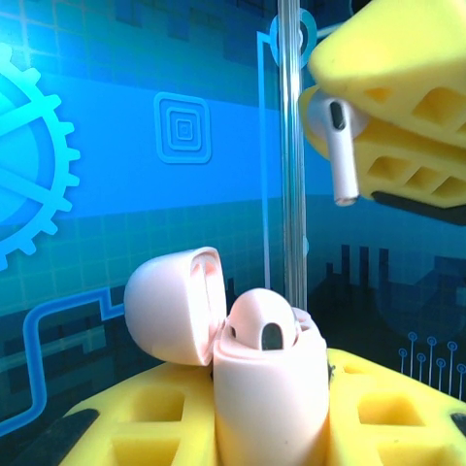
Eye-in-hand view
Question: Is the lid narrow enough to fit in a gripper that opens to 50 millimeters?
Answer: yes

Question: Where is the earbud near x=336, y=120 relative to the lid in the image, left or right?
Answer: right

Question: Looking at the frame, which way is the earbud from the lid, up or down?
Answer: up

